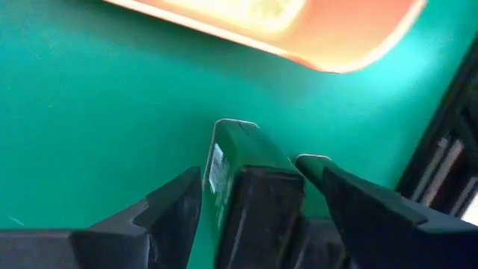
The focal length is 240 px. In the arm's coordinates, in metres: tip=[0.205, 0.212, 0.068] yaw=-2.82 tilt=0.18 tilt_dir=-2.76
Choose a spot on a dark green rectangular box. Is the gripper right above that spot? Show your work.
Dark green rectangular box: pixel (243, 179)
Going straight down, the gripper lands at: (266, 176)
Offset right in the image ≈ -0.012 m
Offset up in the image ≈ 0.005 m
Image right, in the arm's axes = (cos(yaw), sin(yaw)) = (cos(-2.82), sin(-2.82)) = (-0.949, -0.316)
Image up, in the arm's axes = (-sin(yaw), cos(yaw)) = (0.316, -0.949)
Move = offset right × image right + offset up × image up = -0.012 × (-0.949, -0.316) + 0.005 × (0.316, -0.949) = (0.013, -0.001) m
Target = tip + move = (0.205, 0.212) + (0.013, -0.001) = (0.218, 0.211) m
Distance to move = √(0.013² + (-0.001)²) = 0.013 m
Lined up (within 0.02 m)? 0.013 < 0.02, so yes
